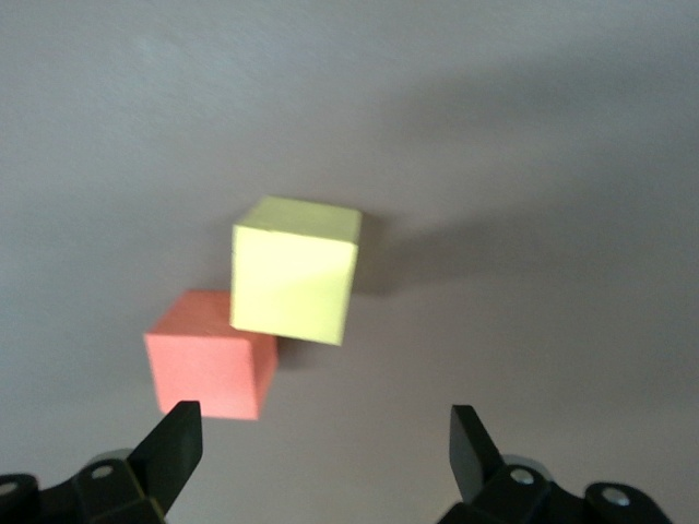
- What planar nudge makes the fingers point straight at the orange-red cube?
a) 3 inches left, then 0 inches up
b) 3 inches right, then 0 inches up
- a) 3 inches left, then 0 inches up
